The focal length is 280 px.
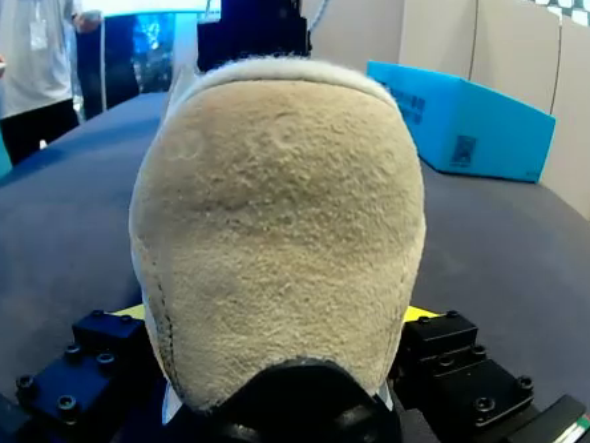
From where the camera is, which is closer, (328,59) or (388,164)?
(388,164)

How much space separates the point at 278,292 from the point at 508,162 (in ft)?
1.65

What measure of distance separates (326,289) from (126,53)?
2.26 meters

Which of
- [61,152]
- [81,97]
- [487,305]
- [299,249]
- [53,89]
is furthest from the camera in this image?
[81,97]

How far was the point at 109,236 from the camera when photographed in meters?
0.18

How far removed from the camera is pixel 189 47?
1.63 m

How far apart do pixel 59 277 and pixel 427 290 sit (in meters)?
0.25

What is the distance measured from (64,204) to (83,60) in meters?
1.93

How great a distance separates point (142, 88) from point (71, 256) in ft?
6.98

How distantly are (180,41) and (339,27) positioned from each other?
45.52 inches

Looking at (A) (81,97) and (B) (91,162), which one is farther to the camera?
(A) (81,97)

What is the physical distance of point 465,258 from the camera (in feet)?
0.67

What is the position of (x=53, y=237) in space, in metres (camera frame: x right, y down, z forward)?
(-0.195, 0.018, 0.165)

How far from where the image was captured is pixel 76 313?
120 mm

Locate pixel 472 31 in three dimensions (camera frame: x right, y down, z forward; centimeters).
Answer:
(146.7, -145.8, 151.3)

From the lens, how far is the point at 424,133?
1.305 ft

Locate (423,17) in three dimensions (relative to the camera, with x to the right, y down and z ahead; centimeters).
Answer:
(89.9, -133.0, 136.8)

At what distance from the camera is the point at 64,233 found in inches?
6.79

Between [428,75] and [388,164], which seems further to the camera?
[428,75]

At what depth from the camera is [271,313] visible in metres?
0.06

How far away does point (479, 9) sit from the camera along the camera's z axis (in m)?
1.40

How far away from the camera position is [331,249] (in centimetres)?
5.8

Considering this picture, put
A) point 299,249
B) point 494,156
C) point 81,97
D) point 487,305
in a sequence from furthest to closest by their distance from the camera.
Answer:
point 81,97 → point 494,156 → point 487,305 → point 299,249
